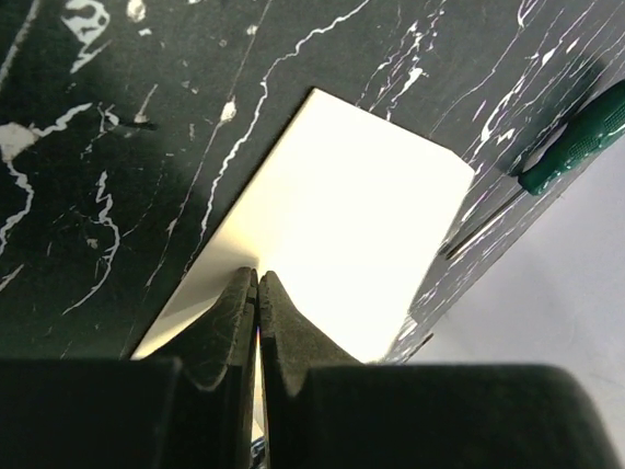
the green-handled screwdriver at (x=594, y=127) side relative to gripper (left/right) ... right
